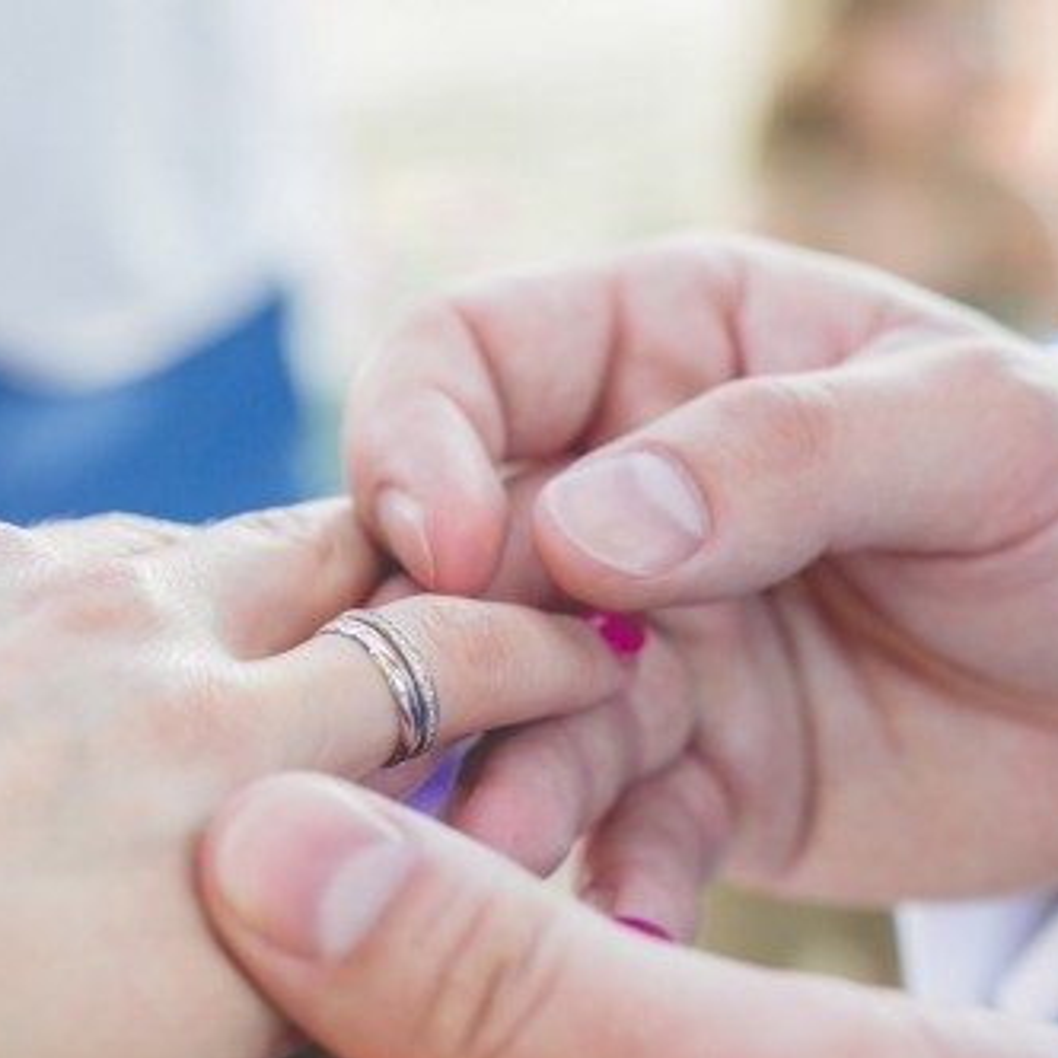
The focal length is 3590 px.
**Question:** Depth reading at the silver ring at column 396, row 677, in centimetres? A rough figure will do. Leave out the unit.
**Answer:** 40

**Question:** Estimate the real-world distance between the silver ring at column 396, row 677 and the spot at column 52, row 594. Use centimetres. A rough figure will do. Leave out the unit.
**Answer:** 4

**Question:** Is the spot at column 724, row 307 more distant from the camera than 22 cm?
**Answer:** yes

**Question:** How far from the camera would you say the spot at column 278, row 718 is, in centimetres? A rough figure will do. Leave out the unit.
**Answer:** 38

**Question:** What's the range from the camera to the spot at column 591, row 960, in centimetres? A rough figure will do. Leave out the unit.
**Answer:** 35

**Question:** Could you estimate how far the spot at column 52, row 594 is from the camera, in centimetres? A rough figure will do. Leave out the unit.
**Answer:** 39

**Question:** In the actual world, the spot at column 278, row 718 is how far from the spot at column 591, row 960, in centimetres? A rough figure will do. Leave out the unit.
**Answer:** 5

